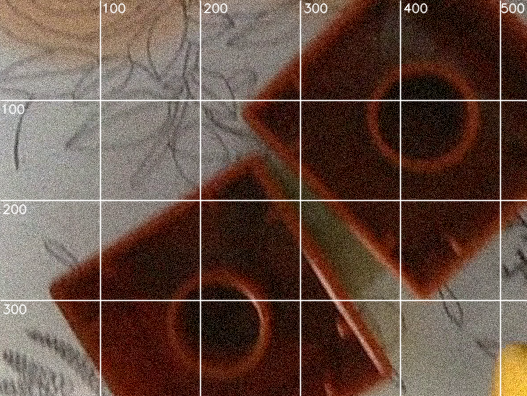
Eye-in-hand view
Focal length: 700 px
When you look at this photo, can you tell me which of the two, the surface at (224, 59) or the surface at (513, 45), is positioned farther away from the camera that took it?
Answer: My answer is the surface at (224, 59).
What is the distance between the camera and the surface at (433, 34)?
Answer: That's 4.0 inches.
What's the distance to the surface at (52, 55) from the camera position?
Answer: I'd estimate 4.3 inches.
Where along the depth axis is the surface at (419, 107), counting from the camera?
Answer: Approximately 3.7 inches.
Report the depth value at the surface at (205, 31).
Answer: It's roughly 4.2 inches from the lens.
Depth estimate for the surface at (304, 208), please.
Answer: Maybe 4.3 inches.
